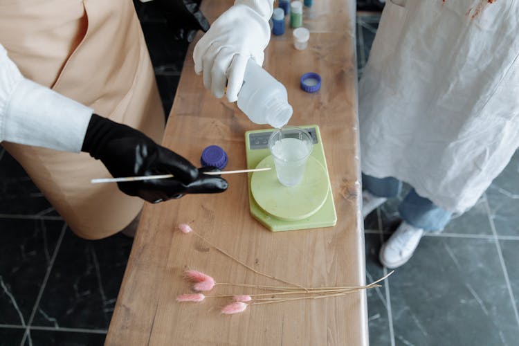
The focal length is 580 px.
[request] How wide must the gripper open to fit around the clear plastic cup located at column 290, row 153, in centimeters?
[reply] ~7 cm
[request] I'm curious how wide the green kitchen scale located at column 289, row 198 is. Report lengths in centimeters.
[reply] ~15 cm
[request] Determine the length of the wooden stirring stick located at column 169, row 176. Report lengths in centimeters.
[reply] ~26 cm
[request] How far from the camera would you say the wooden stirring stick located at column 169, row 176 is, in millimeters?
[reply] ~856 mm
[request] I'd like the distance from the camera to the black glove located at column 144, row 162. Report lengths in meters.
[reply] ~0.85 m
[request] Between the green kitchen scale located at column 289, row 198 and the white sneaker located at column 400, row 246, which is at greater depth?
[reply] The white sneaker
